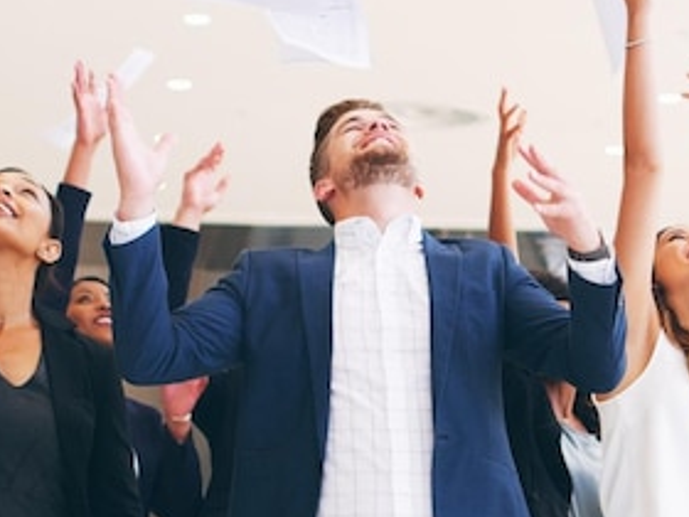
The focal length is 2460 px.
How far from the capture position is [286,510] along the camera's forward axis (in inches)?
164

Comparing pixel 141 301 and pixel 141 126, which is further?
pixel 141 126

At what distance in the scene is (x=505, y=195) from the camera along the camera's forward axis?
524cm

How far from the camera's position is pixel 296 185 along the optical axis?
1525cm

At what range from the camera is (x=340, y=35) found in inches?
190

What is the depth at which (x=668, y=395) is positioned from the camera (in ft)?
16.0

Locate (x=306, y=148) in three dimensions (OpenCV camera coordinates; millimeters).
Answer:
(-216, -620, 13925)

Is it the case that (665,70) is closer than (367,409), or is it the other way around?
(367,409)

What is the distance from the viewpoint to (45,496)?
14.8 feet

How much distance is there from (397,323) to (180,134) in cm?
940

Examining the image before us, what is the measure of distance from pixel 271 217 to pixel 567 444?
1142cm

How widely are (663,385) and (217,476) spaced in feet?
3.68

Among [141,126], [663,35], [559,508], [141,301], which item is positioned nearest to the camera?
[141,301]

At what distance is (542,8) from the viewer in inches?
423

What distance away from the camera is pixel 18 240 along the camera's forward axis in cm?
471

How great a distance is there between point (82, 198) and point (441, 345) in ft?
3.72

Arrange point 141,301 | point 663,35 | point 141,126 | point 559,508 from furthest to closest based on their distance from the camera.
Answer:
point 141,126 → point 663,35 → point 559,508 → point 141,301

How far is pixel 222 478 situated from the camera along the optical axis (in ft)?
17.9

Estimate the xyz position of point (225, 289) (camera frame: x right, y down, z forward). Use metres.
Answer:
(-0.21, 0.05, 4.40)

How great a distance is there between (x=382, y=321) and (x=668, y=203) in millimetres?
11668

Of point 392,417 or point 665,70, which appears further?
point 665,70

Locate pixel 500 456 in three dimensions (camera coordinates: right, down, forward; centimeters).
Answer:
(27, 34, 424)

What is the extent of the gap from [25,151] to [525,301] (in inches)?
384
